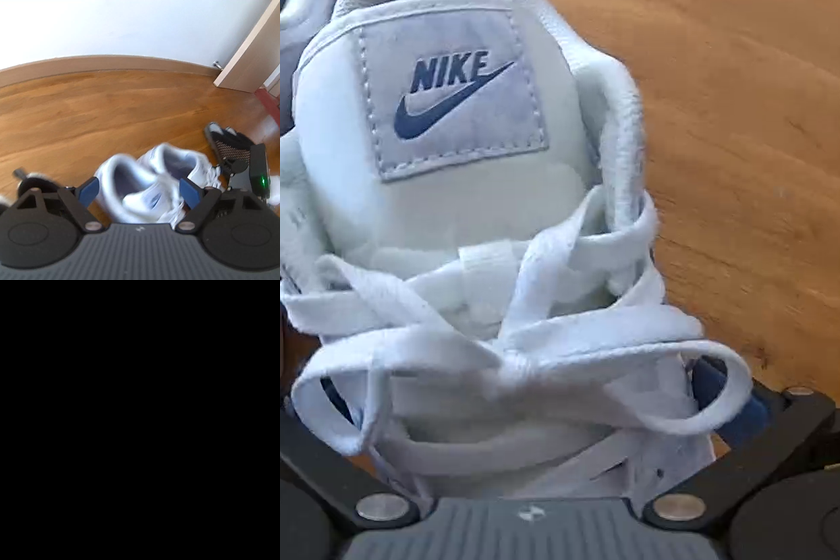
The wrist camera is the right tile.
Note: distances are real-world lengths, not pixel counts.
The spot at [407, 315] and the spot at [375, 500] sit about 0.03 metres from each other.
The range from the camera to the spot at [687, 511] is 0.06 metres.
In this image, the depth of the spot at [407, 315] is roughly 0.09 metres.
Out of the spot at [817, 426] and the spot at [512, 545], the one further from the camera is the spot at [817, 426].
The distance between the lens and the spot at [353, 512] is 0.06 metres.
